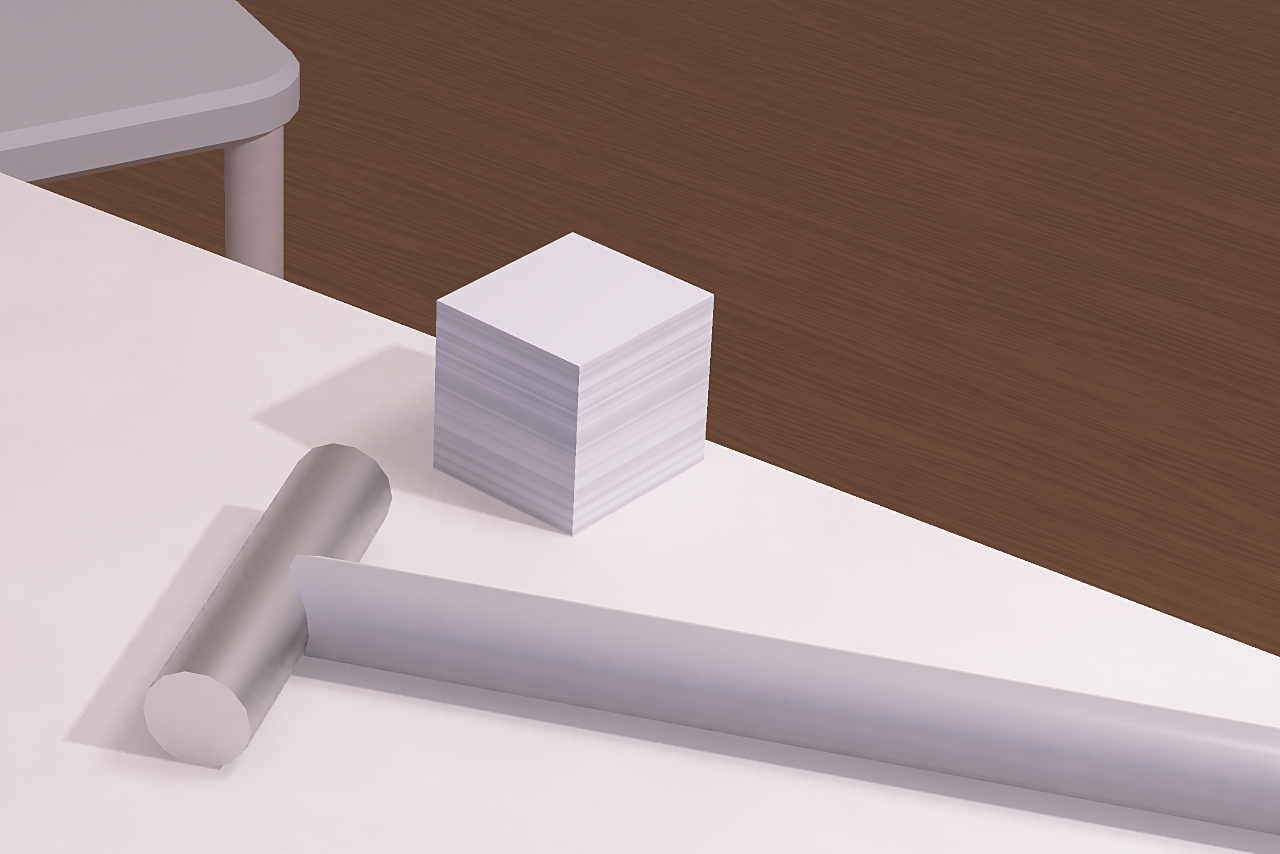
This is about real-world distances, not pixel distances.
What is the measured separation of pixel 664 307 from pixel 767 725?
5.52 inches

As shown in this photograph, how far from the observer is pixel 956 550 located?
1026 millimetres

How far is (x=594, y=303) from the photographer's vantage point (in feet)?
3.37

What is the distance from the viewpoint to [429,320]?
257.7 centimetres

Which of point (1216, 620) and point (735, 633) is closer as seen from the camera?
point (735, 633)

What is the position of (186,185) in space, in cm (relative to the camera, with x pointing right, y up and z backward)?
(-31.7, 16.9, -272.8)

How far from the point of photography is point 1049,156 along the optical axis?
282.8 cm

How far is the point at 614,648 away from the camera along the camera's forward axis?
93.8cm

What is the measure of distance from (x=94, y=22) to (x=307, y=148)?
918 mm

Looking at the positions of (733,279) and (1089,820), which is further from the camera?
(733,279)

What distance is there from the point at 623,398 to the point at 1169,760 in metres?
0.19

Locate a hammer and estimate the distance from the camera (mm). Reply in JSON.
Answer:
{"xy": [662, 672], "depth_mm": 935}

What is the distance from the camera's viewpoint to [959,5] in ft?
10.01

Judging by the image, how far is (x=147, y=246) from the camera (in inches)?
45.30

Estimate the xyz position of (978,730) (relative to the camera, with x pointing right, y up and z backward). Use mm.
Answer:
(80, -72, -920)

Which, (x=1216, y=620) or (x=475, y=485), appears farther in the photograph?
(x=1216, y=620)

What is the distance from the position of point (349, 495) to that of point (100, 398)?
0.12 m

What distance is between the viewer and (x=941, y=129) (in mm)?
2859
